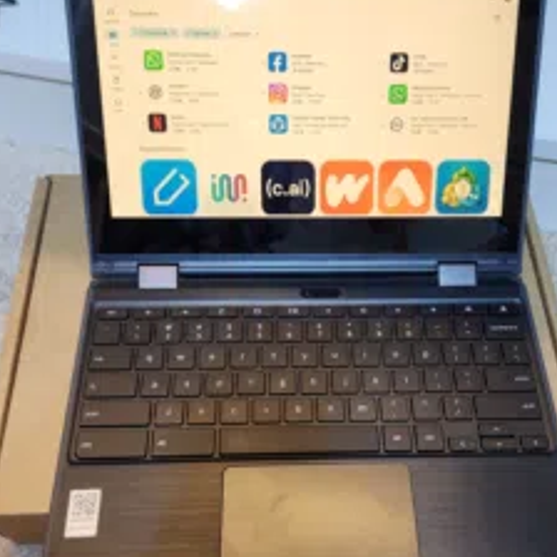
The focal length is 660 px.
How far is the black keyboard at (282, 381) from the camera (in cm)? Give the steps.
Edge pixels: (79, 381), (539, 381)
True size ≈ 28.3 cm
Size in the image = 539 − 79 = 460 px
Depth = focal length × true size / size in the image = 660 × 28.3 / 460 = 40.6 cm
